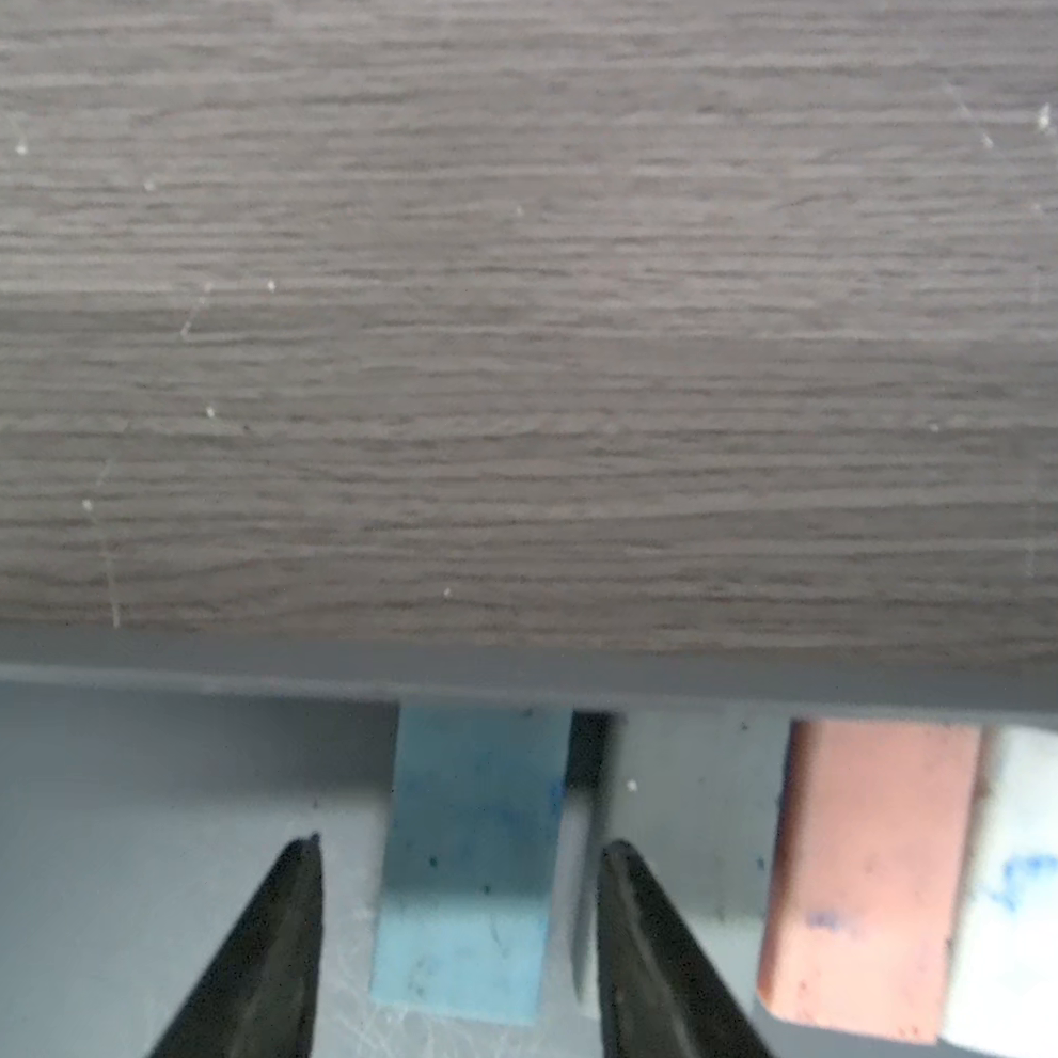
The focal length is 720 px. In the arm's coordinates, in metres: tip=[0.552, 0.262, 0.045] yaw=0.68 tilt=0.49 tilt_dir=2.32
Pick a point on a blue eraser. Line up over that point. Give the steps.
Blue eraser: at (466, 884)
Going straight down, the gripper lands at: (486, 853)
Error right in the image ≈ -0.002 m
Error up in the image ≈ -0.005 m
Image right, in the arm's axes = (cos(yaw), sin(yaw)) = (cos(0.68), sin(0.68)) = (0.778, 0.629)
Image up, in the arm's axes = (-sin(yaw), cos(yaw)) = (-0.629, 0.778)
Move = error right × image right + error up × image up = -0.002 × (0.778, 0.629) + (-0.005) × (-0.629, 0.778) = (0.002, -0.005) m
Goal = tip + move = (0.552, 0.262) + (0.002, -0.005) = (0.554, 0.257) m
Length of the move = √(0.002² + (-0.005)²) = 0.005 m
Lined up to begin with (within 0.02 m)? 0.005 < 0.02, so yes
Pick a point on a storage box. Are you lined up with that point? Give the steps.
Storage box: at (40, 874)
Going straight down, the gripper lands at: (486, 853)
Error right in the image ≈ -0.071 m
Error up in the image ≈ -0.010 m
Image right, in the arm's axes = (cos(yaw), sin(yaw)) = (cos(0.68), sin(0.68)) = (0.778, 0.629)
Image up, in the arm's axes = (-sin(yaw), cos(yaw)) = (-0.629, 0.778)
Move = error right × image right + error up × image up = -0.071 × (0.778, 0.629) + (-0.010) × (-0.629, 0.778) = (-0.049, -0.052) m
Goal = tip + move = (0.552, 0.262) + (-0.049, -0.052) = (0.503, 0.210) m
Length of the move = √((-0.049)² + (-0.052)²) = 0.071 m
Lined up (within 0.02 m)? 0.071 ≥ 0.02, so no
